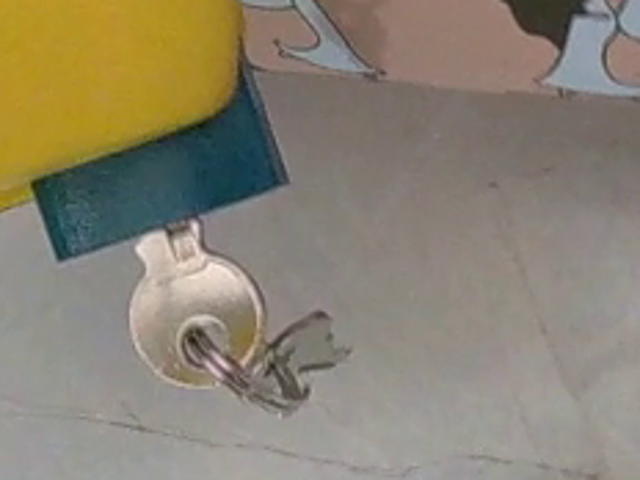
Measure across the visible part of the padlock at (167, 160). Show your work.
Actual span ≈ 2.4 cm
Opposite edges: (40, 207), (268, 124)
Span in pixels = √((268 - 40)² + (207 - 124)²) = 243 px
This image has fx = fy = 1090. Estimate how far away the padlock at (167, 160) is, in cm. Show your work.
Depth = focal length × actual span / span in pixels = 1090 × 2.4 / 243 = 10.8 cm
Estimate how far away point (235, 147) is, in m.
0.11
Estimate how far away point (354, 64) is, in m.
0.14
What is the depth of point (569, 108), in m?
0.21
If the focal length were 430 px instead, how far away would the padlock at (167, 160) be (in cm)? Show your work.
Depth = focal length × actual span / span in pixels = 430 × 2.4 / 243 = 4.2 cm
